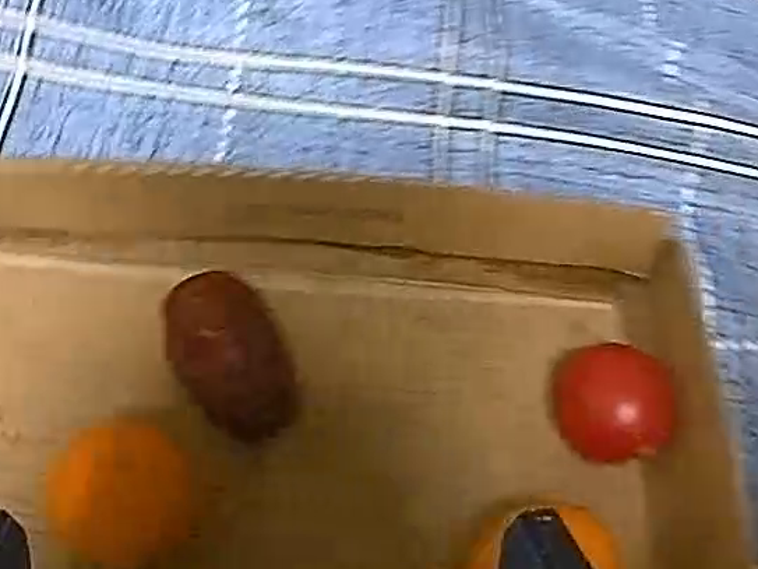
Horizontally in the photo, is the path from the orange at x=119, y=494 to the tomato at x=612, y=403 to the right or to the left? Right.
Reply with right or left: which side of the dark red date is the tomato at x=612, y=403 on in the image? Right.
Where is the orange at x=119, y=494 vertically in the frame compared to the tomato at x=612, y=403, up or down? Down.
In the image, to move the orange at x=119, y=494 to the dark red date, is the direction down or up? Up.
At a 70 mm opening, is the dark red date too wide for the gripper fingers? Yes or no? No.
